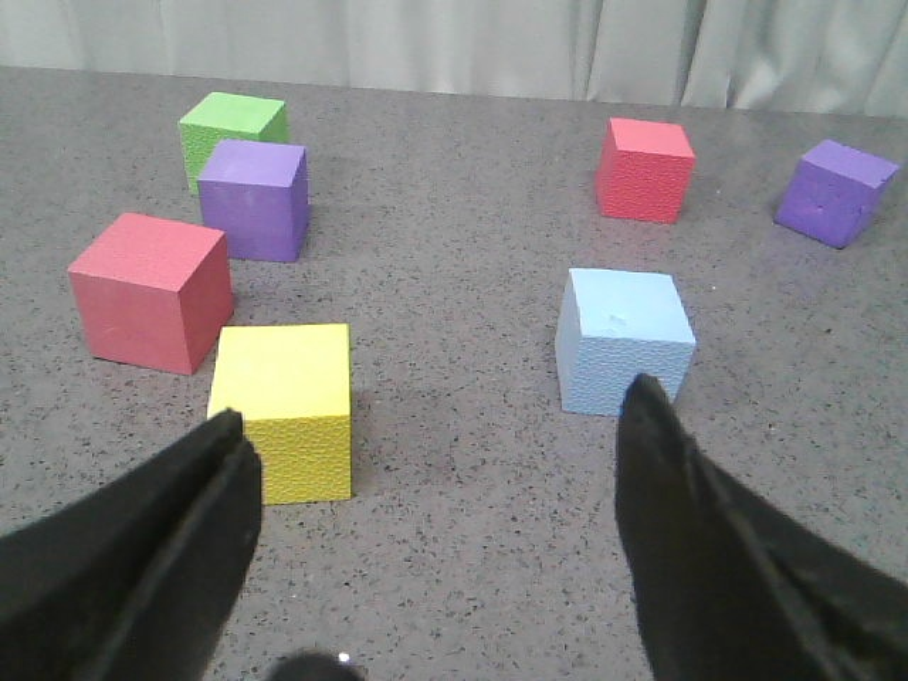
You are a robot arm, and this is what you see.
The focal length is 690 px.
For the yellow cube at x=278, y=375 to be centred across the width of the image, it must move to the right.
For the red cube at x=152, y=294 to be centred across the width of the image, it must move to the right.
